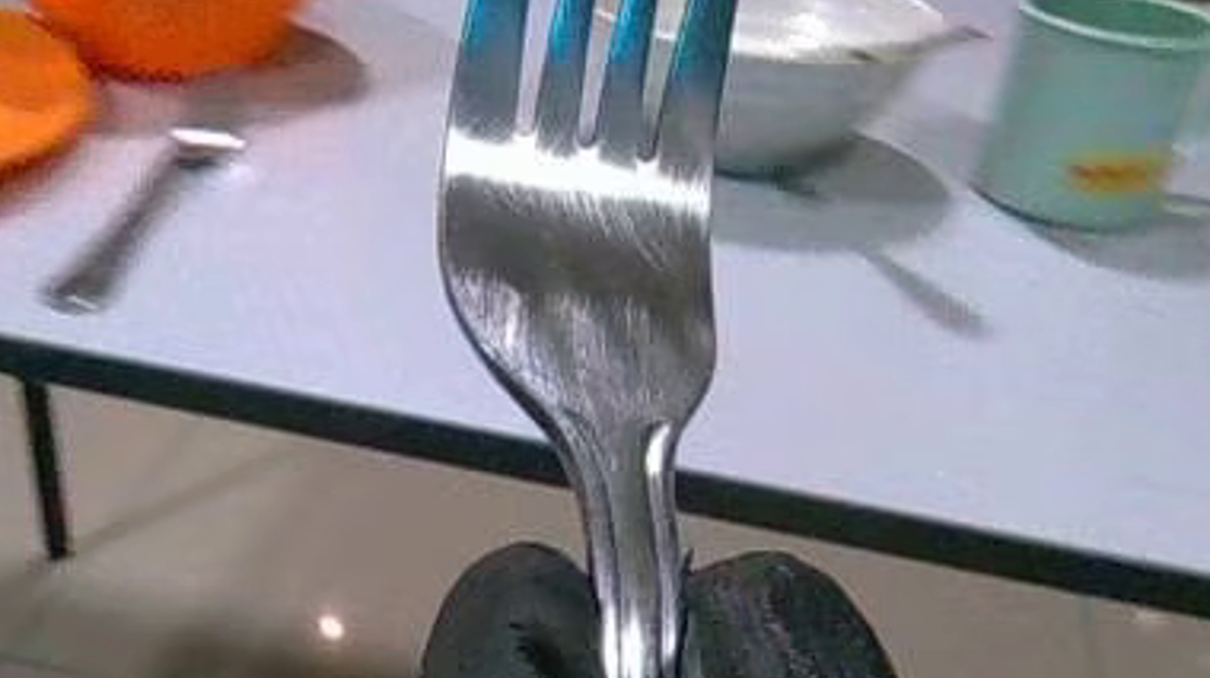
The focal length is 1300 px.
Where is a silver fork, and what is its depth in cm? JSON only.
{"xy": [574, 243], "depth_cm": 11.3}
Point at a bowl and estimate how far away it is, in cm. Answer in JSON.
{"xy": [784, 116], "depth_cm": 49.5}
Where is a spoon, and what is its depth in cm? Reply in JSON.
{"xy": [93, 281], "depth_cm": 42.7}
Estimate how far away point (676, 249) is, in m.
0.12
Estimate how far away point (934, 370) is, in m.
0.42
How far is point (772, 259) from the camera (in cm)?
47.9
